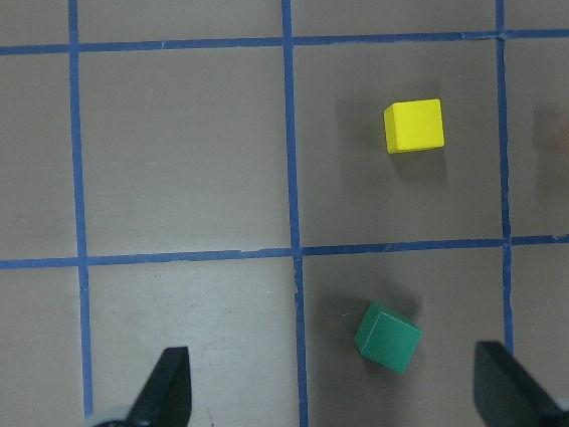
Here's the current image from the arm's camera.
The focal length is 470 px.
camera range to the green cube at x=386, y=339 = 0.479 m
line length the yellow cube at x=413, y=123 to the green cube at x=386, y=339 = 0.224 m
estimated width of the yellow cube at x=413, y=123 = 0.059 m
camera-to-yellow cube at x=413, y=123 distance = 0.481 m
